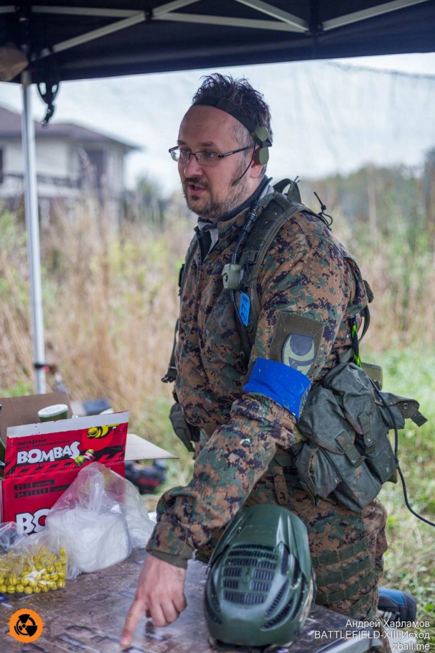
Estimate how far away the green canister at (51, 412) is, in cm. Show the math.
Edges: (37, 414), (68, 409)
True span ~ 11.2 cm
Apparent span = sqrt((68 - 37)**2 + (414 - 409)**2) = 31 px
Focal length ~ 640 px
Distance = focal length * true span / apparent span = 640 * 11.2 / 31 = 231.2 cm
